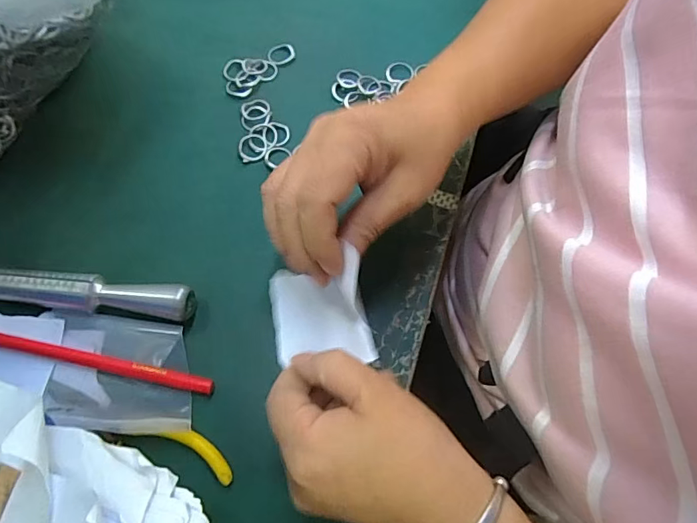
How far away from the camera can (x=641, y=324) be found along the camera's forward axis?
0.17 meters

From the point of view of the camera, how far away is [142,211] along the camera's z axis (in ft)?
1.04

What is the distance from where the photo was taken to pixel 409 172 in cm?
23.2

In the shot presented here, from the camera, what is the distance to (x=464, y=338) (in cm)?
34.6

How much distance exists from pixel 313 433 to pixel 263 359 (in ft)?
0.32

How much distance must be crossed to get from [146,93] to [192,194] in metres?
0.10

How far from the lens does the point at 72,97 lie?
1.127 feet

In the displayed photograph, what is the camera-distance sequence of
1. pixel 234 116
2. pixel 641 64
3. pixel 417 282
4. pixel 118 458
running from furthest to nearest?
pixel 234 116
pixel 417 282
pixel 641 64
pixel 118 458

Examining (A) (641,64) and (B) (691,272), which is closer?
(B) (691,272)

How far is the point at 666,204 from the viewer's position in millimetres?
191

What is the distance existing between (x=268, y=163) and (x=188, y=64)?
0.12 m

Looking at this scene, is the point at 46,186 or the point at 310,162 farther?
the point at 46,186

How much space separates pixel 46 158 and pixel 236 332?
0.20 m

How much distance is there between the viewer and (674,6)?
195 mm

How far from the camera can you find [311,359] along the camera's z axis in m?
0.23

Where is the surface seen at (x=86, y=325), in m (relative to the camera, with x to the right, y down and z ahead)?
(-0.164, 0.040, 0.277)

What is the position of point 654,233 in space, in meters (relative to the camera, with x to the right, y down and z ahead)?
(0.123, -0.011, 0.191)

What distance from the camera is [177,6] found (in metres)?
0.40

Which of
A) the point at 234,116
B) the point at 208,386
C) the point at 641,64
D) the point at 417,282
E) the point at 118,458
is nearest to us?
the point at 118,458

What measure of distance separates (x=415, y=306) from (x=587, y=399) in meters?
0.12

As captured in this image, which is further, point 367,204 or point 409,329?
point 409,329

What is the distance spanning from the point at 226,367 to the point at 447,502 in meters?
0.15

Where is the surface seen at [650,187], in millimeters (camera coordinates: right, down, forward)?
(125, -31, 198)
